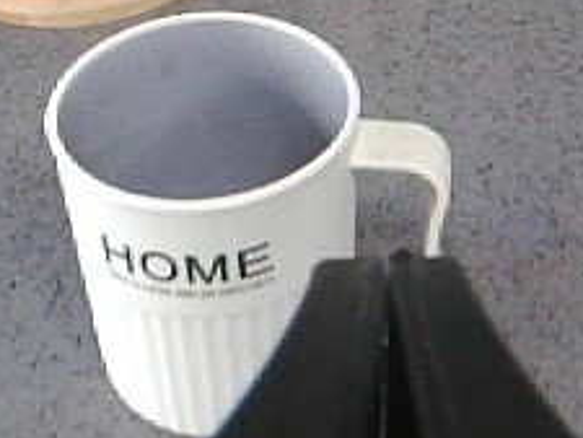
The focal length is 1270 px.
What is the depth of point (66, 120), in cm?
34.7
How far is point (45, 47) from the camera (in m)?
0.523
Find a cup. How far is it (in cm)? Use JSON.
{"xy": [208, 136], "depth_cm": 40.1}
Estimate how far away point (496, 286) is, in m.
0.420
